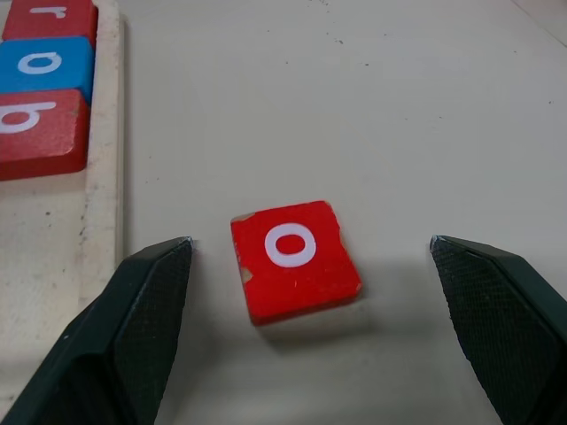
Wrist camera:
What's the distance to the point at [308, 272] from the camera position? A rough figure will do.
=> about 4 in
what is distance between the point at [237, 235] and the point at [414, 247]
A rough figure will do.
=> about 2 in
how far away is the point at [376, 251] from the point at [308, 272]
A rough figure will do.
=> about 1 in
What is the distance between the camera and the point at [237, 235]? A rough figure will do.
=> about 4 in
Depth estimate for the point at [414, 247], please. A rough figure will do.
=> about 4 in
